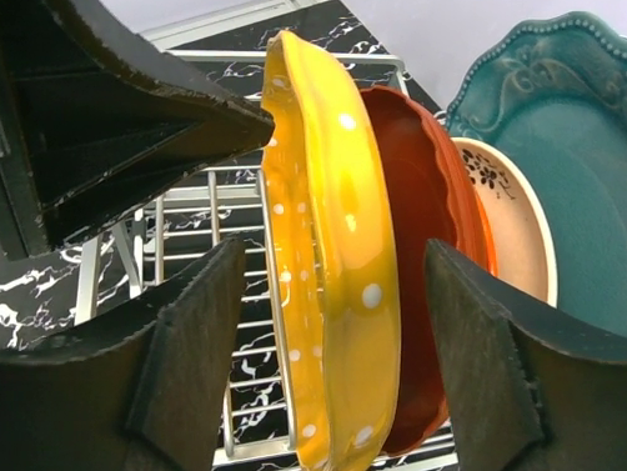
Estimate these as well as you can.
To center on the dish rack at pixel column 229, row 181, the arm must translate left.
Along where the gripper points, the separation between its tips and the plate at pixel column 612, row 144 is 66 millimetres.
The depth of the dish rack is 547 millimetres.
Measured left/right from the fingertips, the plate at pixel column 612, row 144 sits 119 millimetres to the right.
